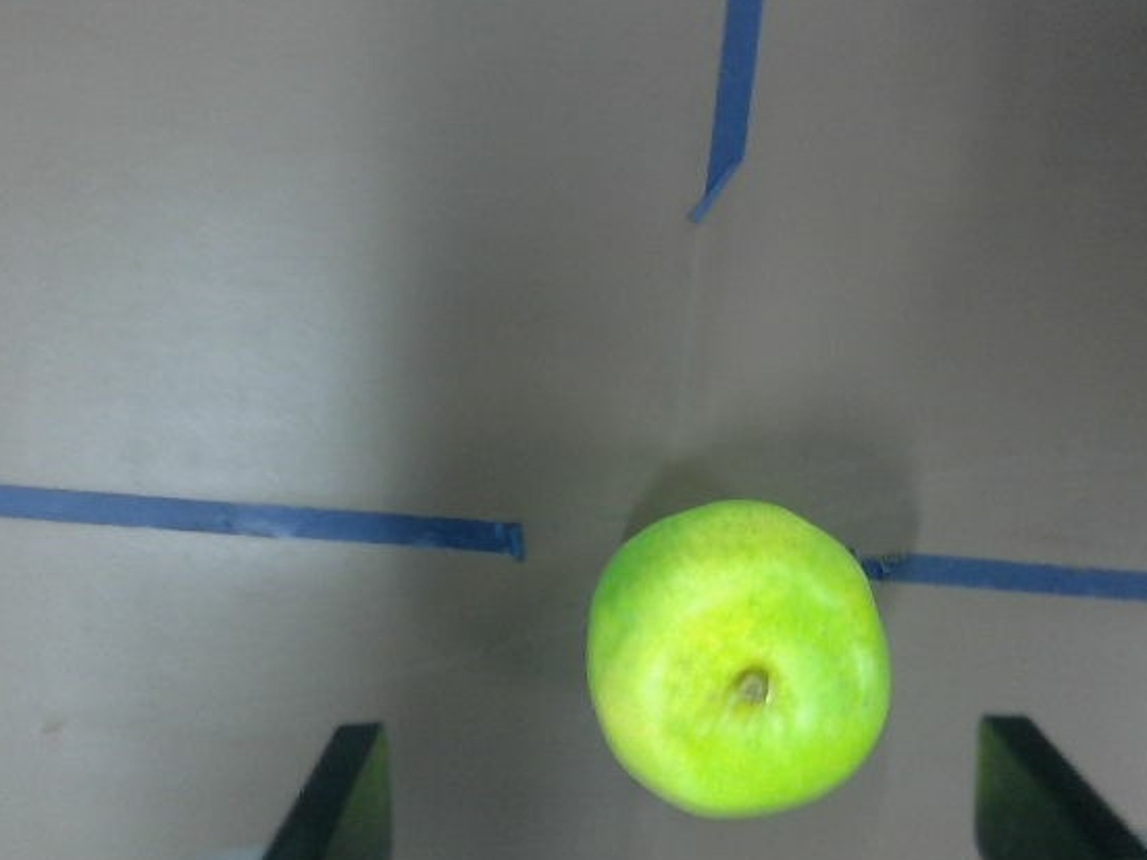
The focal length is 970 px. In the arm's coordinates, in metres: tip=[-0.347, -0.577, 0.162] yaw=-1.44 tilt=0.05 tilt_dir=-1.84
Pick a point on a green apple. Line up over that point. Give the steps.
Green apple: at (735, 644)
Spot straight below the gripper: (633, 567)
Error right in the picture ~ 0.022 m
Error up in the picture ~ -0.014 m
Picture right, in the arm's axes = (cos(yaw), sin(yaw)) = (cos(-1.44), sin(-1.44)) = (0.130, -0.991)
Picture up, in the arm's axes = (-sin(yaw), cos(yaw)) = (0.991, 0.130)
Move = error right * picture right + error up * picture up = 0.022 * (0.130, -0.991) + (-0.014) * (0.991, 0.130) = (-0.011, -0.024) m
New position = tip + move = (-0.347, -0.577) + (-0.011, -0.024) = (-0.358, -0.601) m
Distance to move = sqrt((-0.011)**2 + (-0.024)**2) = 0.026 m
Lined up before moving (within 0.02 m)? 0.026 >= 0.02, so no
